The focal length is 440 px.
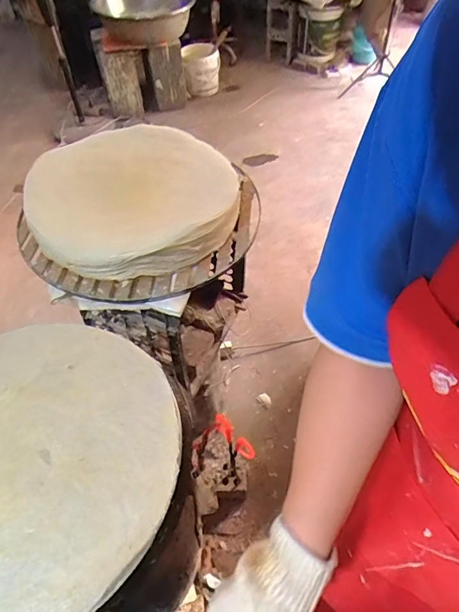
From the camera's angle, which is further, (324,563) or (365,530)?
(365,530)

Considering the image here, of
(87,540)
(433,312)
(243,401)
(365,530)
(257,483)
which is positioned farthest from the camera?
(243,401)

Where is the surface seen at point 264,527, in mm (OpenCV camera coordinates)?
(101, 645, 1270)

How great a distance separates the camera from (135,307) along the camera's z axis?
74.9 cm

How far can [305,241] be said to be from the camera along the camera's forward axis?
2.131 m

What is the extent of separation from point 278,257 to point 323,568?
1830 mm

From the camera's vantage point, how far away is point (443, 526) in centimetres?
39.5

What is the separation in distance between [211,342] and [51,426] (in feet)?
2.169

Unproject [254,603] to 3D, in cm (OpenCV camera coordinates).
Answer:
(2.0, 23.3, 34.1)

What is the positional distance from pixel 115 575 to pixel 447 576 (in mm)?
316

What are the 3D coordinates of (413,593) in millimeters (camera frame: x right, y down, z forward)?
(195, 304, 461)

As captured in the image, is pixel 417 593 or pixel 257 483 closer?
pixel 417 593

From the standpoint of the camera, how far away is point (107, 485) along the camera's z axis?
485 mm

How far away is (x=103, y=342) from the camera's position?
609mm

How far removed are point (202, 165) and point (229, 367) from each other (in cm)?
88.9

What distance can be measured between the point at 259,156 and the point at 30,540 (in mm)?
2615

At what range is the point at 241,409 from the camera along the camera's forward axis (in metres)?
1.504

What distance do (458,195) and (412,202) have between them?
30 millimetres

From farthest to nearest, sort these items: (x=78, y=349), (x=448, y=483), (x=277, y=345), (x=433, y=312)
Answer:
(x=277, y=345), (x=78, y=349), (x=448, y=483), (x=433, y=312)

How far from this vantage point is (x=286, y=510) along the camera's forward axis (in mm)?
366

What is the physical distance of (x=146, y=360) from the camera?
59.5 cm

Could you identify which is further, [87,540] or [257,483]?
[257,483]

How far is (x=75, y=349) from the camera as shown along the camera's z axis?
598 mm
